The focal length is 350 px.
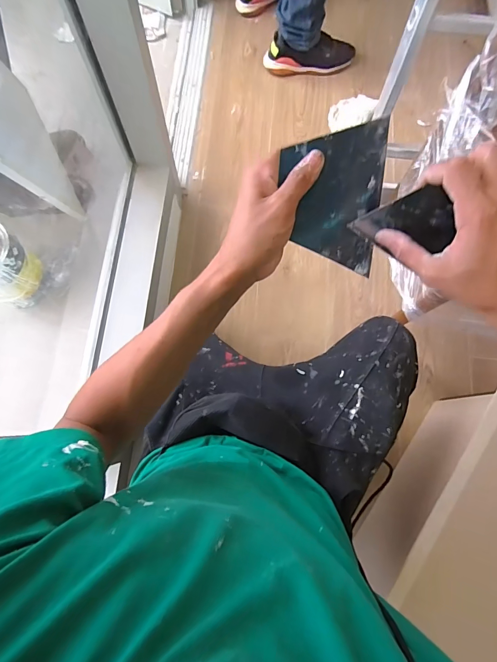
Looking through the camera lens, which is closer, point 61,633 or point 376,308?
point 61,633

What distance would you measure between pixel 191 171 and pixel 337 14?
2.765ft

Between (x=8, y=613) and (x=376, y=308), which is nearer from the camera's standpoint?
(x=8, y=613)

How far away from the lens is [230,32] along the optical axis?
127.3 cm

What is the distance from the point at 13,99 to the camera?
1.06 meters

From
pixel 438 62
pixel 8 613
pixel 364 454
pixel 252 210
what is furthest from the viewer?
pixel 438 62

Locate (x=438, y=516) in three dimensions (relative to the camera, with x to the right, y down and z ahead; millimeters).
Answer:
(330, 324, 616)

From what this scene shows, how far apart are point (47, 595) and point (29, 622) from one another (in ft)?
0.05

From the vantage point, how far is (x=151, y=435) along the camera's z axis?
2.070ft

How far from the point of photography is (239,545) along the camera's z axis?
0.915ft

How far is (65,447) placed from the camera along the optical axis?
0.31 meters

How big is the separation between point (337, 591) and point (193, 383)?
489 mm

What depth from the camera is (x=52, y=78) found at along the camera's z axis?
123.6 cm

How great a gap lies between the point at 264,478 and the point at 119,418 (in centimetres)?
22.8

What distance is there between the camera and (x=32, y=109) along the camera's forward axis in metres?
1.12

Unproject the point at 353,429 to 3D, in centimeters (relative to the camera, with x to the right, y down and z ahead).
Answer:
(17.4, 16.4, 58.8)

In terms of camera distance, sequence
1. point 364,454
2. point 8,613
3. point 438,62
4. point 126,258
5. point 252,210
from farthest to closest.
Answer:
1. point 438,62
2. point 126,258
3. point 364,454
4. point 252,210
5. point 8,613

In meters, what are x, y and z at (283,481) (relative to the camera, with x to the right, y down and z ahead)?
(0.050, 0.215, 0.506)

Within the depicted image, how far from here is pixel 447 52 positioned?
1.30m

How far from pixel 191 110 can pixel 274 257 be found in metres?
1.11

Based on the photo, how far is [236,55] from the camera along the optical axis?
123.8 cm

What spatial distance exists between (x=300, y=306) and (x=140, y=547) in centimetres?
82.5

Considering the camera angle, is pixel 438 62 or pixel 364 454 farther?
pixel 438 62
